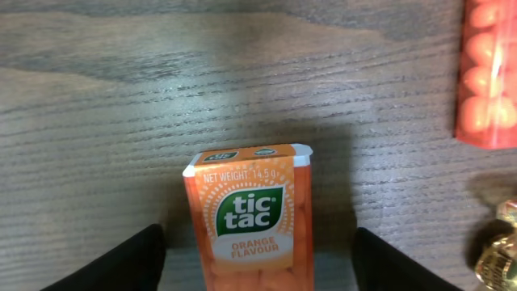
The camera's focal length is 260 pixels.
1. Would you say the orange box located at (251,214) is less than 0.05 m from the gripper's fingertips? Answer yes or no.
Yes
